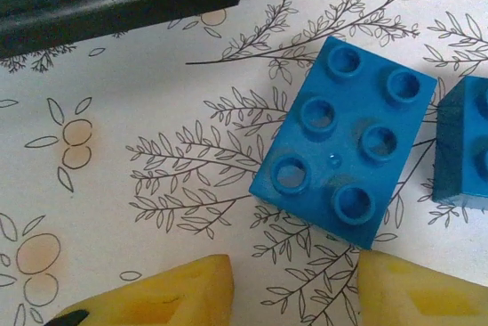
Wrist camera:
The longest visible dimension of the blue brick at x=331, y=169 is 2 in.
